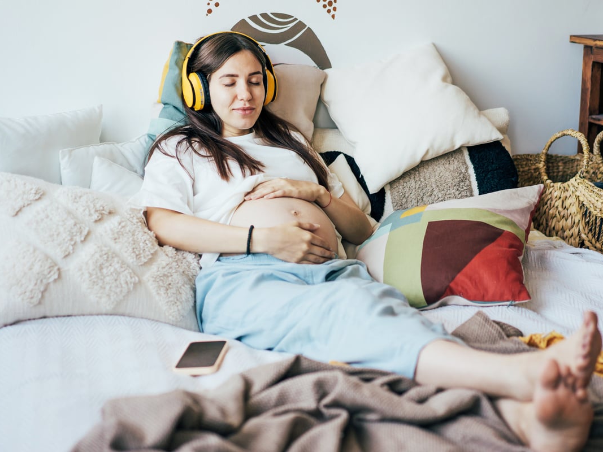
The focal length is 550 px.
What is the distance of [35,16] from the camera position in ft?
5.73

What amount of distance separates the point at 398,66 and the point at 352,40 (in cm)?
20

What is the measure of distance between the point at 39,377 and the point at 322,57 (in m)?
1.39

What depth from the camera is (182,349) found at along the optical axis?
1164 mm

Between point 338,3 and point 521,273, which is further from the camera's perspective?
point 338,3

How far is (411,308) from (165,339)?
53 centimetres

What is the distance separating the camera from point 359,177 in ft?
5.97

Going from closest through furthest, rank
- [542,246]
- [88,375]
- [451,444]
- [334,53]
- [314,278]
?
[451,444] < [88,375] < [314,278] < [542,246] < [334,53]

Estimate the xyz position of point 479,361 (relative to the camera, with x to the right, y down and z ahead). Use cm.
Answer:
(30, 23, 92)

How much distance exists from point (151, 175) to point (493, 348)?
942 mm

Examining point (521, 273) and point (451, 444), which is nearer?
point (451, 444)

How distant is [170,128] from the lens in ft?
5.46

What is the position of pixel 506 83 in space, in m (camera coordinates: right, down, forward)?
(0.79, -0.55, 2.11)

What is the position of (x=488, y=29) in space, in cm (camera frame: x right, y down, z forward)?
(70, -73, 204)

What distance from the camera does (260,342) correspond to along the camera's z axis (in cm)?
120

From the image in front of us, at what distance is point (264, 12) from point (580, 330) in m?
1.47

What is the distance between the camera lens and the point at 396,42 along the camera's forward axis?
78.0 inches

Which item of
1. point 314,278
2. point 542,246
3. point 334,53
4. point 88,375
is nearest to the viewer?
point 88,375

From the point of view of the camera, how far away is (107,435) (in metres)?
0.81

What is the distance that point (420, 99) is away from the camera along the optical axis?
181 centimetres

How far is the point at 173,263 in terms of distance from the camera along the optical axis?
1.36m

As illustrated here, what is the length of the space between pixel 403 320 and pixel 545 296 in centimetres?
53

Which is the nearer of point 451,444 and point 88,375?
point 451,444
